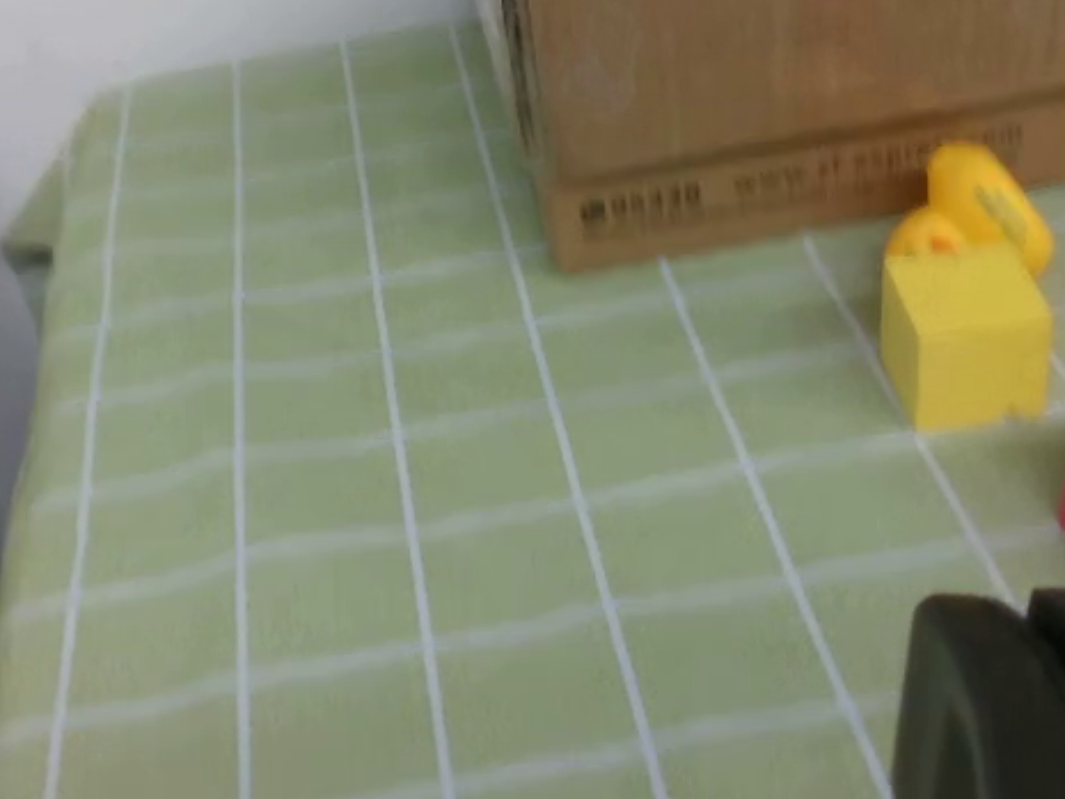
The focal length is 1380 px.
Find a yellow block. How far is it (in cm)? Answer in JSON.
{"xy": [965, 317], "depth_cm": 39.5}
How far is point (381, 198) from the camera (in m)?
0.56
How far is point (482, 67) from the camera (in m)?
0.64
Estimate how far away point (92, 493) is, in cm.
44.8
